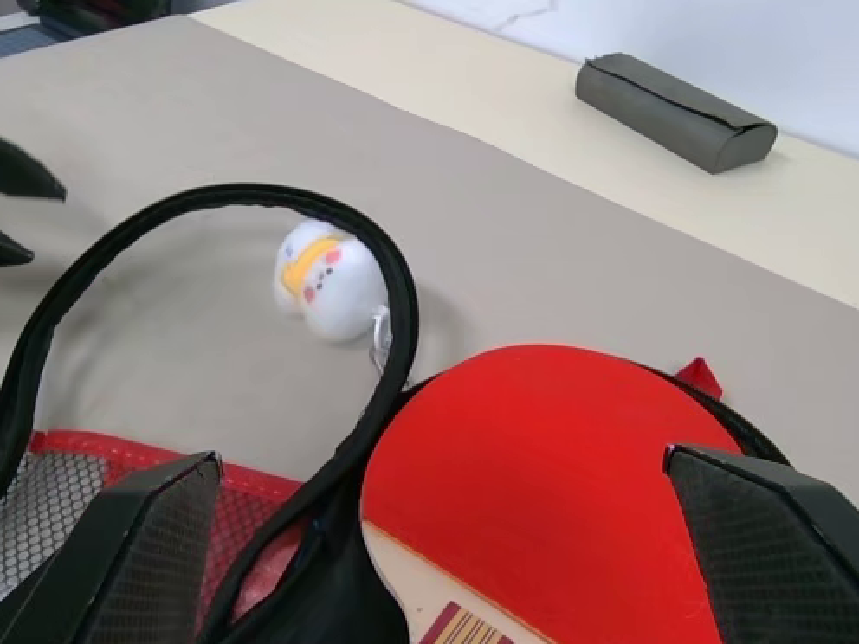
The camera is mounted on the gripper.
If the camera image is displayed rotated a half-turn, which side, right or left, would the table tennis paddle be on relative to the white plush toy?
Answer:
left
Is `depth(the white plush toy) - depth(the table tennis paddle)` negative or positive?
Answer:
positive
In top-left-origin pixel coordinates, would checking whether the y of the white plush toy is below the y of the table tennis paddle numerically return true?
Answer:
yes
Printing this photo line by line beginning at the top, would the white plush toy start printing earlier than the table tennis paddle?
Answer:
yes
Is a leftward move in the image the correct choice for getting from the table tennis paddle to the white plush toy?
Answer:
yes
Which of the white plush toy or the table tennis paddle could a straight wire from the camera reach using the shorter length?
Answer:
the table tennis paddle
